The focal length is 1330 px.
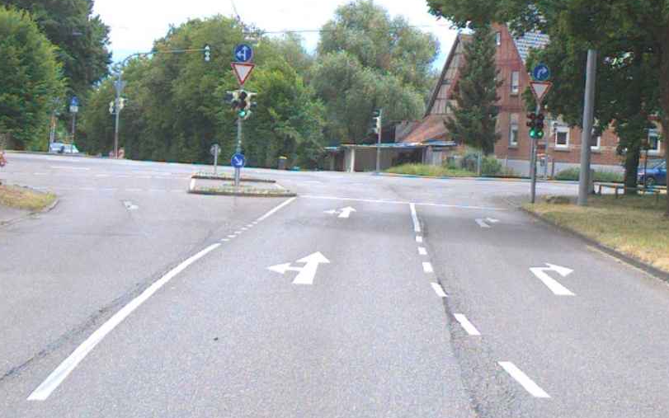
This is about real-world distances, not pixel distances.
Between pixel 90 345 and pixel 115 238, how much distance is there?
11.6 meters

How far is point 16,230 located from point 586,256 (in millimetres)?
9539

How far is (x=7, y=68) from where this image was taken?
226 feet

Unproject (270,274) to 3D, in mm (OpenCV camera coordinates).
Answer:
(-793, 778, 16807)

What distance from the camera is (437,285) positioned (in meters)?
15.9

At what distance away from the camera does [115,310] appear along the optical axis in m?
12.7

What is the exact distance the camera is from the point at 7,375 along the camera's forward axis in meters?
9.15

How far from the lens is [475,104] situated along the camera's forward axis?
3074 inches

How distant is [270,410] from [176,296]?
6.09 m

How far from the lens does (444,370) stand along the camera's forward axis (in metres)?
9.73

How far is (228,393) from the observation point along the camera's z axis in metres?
8.61

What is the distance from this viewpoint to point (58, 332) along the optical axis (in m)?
11.2

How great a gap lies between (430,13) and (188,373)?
2724 cm

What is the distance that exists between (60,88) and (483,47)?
2472 centimetres

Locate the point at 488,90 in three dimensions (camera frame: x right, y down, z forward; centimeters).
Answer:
(907, -666, 7819)

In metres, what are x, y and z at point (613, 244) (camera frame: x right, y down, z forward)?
(5.03, 0.62, 24.02)

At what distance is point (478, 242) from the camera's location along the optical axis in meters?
24.6
